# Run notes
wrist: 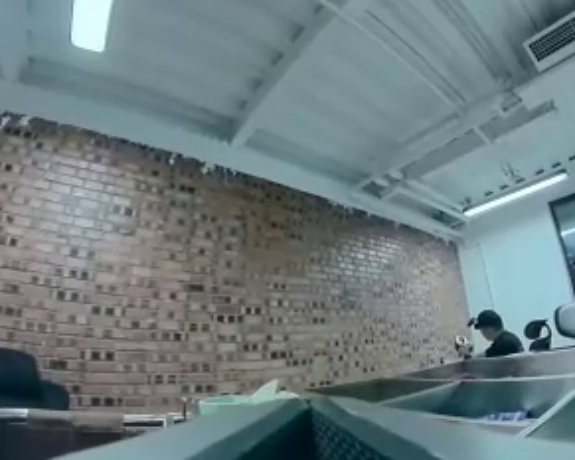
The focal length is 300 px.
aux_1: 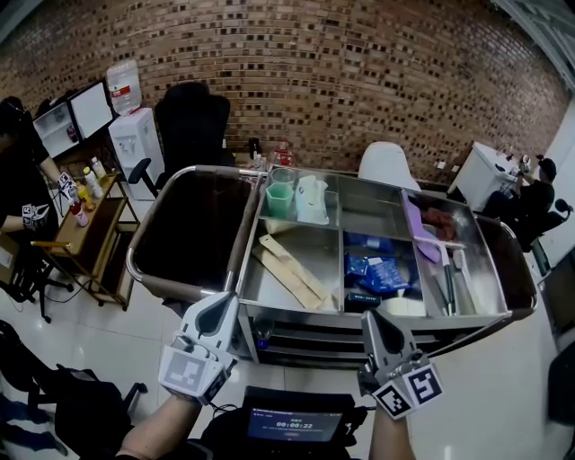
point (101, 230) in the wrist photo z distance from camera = 2.2 meters
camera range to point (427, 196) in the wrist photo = 4.1 meters
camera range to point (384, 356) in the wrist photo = 3.3 meters
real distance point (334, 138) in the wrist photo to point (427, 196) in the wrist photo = 1.8 meters
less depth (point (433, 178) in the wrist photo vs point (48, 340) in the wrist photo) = point (48, 340) in the wrist photo
